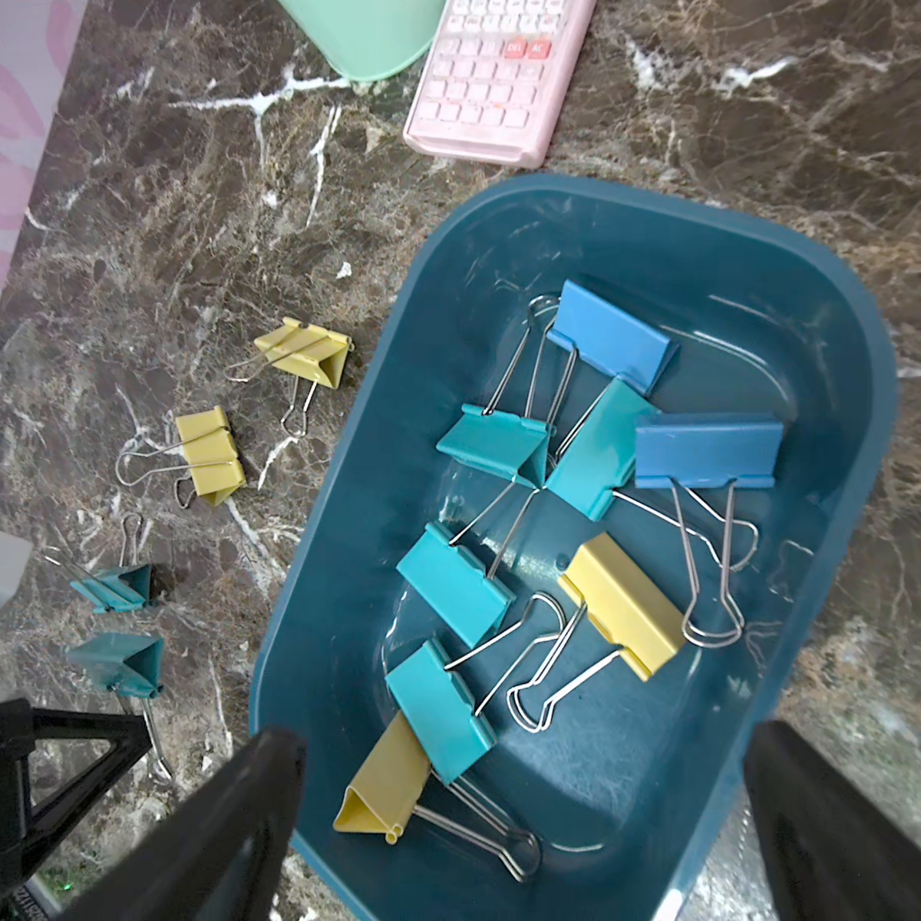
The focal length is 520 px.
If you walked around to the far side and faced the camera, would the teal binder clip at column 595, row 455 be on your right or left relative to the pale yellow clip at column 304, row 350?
Left
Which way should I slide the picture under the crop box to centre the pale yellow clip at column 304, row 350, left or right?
Right
